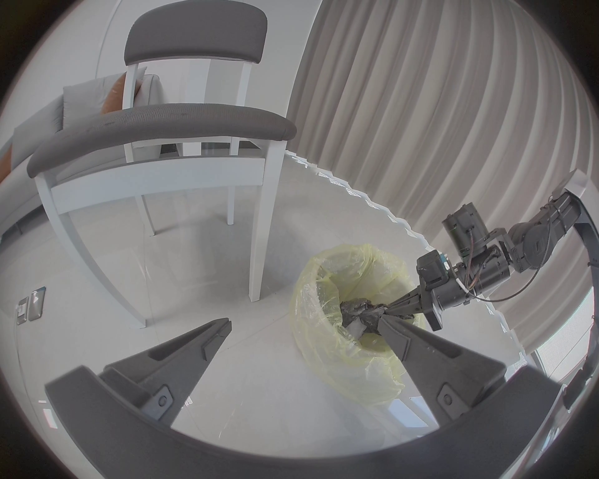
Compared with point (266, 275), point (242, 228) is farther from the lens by 143 mm.
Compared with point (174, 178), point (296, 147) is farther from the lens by 1661 mm.
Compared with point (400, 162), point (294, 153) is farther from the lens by 807 mm.
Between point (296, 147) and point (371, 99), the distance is 1030 mm.
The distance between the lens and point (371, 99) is 1025 mm.
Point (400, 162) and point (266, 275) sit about 1260 mm from each other.
